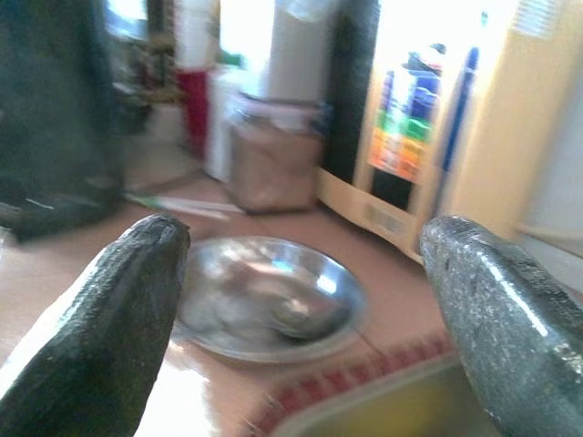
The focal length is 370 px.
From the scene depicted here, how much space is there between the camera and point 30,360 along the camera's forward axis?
52 millimetres

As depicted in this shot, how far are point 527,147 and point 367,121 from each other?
0.161 m

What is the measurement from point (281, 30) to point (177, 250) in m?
0.418

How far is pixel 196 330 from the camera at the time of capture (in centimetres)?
25.1

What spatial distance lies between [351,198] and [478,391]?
384mm

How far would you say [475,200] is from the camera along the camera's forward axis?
0.329 metres

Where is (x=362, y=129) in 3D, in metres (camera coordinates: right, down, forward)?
(0.081, -0.096, 0.424)

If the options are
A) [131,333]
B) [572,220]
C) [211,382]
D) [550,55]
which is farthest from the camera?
[572,220]

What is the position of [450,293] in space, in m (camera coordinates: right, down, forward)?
(0.036, 0.019, 0.083)

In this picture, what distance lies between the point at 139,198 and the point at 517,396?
47.7 cm

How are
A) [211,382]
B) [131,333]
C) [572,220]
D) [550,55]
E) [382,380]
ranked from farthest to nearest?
[572,220]
[550,55]
[382,380]
[211,382]
[131,333]

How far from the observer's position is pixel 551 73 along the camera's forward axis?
12.25 inches

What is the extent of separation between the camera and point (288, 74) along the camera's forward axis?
0.456 m

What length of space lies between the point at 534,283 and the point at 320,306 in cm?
23.7

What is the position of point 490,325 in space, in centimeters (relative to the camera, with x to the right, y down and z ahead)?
(3.8, 2.2, 6.9)

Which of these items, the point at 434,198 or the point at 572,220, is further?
the point at 572,220

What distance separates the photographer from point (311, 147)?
473 millimetres

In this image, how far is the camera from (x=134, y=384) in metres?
0.065

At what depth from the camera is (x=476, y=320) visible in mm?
73

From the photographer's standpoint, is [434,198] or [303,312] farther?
[434,198]

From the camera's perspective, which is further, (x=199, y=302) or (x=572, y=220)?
(x=572, y=220)

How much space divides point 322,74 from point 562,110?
267 mm

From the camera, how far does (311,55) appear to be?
45.8 cm
